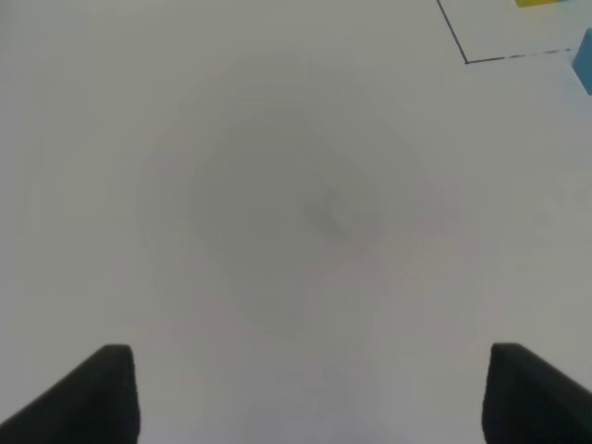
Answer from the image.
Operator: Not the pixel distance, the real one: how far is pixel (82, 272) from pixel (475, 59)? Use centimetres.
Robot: Roughly 37.7 centimetres.
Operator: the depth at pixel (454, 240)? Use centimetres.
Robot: Depth: 40.4 centimetres.
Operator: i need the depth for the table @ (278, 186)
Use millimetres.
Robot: Approximately 442 millimetres.
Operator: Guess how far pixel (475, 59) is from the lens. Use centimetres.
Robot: Estimated at 50.9 centimetres.
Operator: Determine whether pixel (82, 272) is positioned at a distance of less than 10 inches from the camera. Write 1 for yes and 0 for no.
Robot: 0
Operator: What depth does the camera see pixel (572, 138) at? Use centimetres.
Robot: That's 45.0 centimetres.
